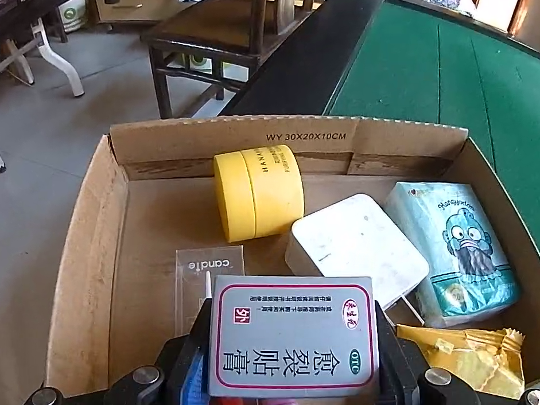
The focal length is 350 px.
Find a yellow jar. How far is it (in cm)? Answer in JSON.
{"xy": [258, 190], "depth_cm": 13.9}
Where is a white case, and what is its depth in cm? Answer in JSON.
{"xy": [356, 248], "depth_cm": 14.2}
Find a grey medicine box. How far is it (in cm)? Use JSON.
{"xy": [292, 337], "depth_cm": 8.8}
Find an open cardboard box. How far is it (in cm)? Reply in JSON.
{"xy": [89, 265], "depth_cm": 12.8}
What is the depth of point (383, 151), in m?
0.189
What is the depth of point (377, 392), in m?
0.082
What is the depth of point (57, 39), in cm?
194.0
